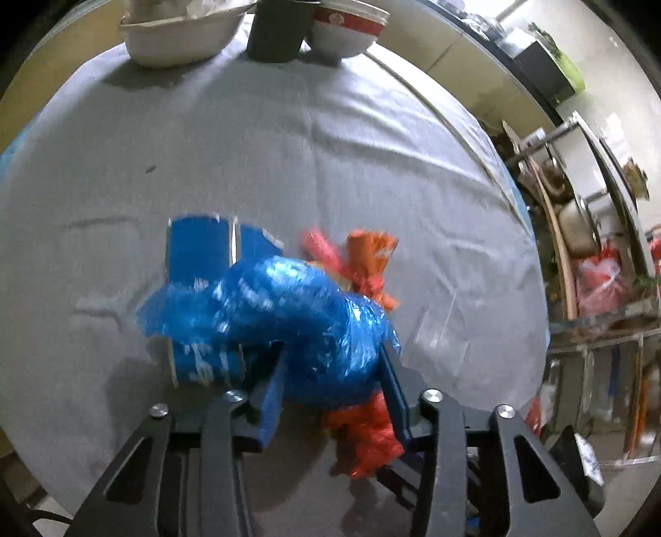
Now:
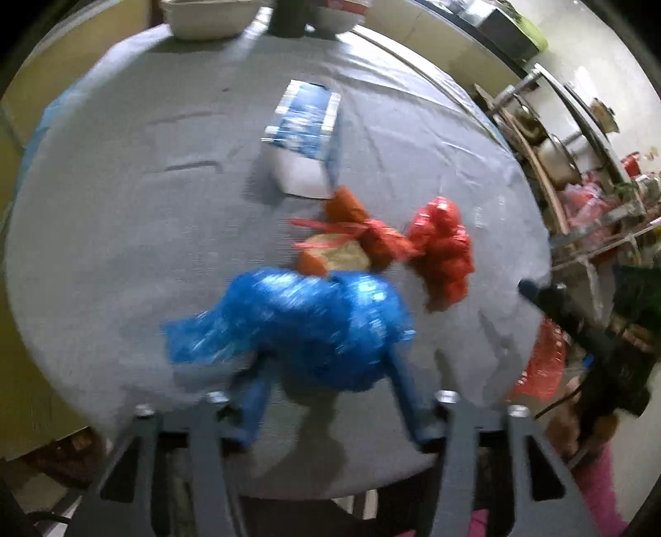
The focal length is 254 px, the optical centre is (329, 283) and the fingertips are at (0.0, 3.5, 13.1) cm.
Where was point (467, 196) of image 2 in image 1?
[455, 330]
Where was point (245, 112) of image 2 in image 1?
[162, 218]
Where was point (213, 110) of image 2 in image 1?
[126, 213]
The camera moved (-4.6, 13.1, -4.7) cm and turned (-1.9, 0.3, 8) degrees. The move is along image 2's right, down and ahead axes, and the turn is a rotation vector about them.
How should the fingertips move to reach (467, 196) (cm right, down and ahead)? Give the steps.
In image 1: (455, 330)
Lens distortion: too large to triangulate
Depth by eye ≈ 27.5 cm
Right of the camera ≈ 17.4 cm
Down from the camera ≈ -11.1 cm
From the fingertips = (right, down, depth) - fingertips = (17.4, -11.1, 27.5) - (0.0, 3.5, 13.1) = (17.4, -14.6, 14.4) cm
Between the fingers? no
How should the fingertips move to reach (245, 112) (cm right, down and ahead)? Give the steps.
In image 1: (162, 218)
Lens distortion: too large to triangulate
Depth by eye ≈ 19.4 cm
Right of the camera ≈ -8.1 cm
Down from the camera ≈ -16.5 cm
From the fingertips = (right, down, depth) - fingertips = (-8.1, -16.5, 19.4) - (0.0, 3.5, 13.1) = (-8.1, -20.0, 6.3) cm
Between the fingers? no
